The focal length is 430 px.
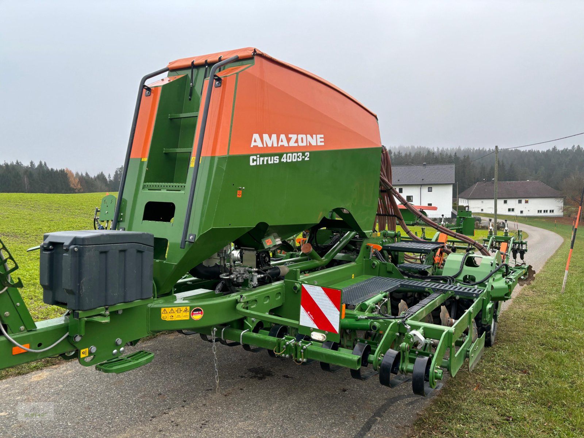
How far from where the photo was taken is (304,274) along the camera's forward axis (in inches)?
184

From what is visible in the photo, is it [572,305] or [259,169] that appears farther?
[572,305]

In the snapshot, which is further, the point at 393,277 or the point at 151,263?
the point at 393,277

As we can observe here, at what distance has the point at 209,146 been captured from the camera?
11.3 ft

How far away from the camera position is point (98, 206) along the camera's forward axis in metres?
26.7

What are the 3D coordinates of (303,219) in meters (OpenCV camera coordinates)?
(0.11, 0.01, 4.33)

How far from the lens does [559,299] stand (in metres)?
8.11

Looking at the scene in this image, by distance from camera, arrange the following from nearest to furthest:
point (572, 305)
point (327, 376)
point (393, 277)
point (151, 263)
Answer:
point (151, 263), point (327, 376), point (393, 277), point (572, 305)

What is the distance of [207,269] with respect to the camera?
4.12 m

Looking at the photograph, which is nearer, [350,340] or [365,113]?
[350,340]

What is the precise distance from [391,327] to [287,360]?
6.35 feet

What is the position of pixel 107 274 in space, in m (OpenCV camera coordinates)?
(-1.17, 0.35, 2.77)

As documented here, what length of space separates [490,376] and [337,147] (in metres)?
2.94

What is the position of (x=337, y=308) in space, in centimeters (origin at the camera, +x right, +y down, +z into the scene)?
(36, 70, 341)

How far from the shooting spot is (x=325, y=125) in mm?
4520

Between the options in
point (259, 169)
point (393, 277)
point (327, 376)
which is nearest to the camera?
point (259, 169)

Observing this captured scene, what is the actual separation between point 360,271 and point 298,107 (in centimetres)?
236

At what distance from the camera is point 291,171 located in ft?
13.3

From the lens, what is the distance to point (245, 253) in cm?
425

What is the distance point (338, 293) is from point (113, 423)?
2.14m

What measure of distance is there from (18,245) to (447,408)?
43.3 feet

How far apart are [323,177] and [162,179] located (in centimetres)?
160

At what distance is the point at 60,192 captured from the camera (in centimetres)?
4762
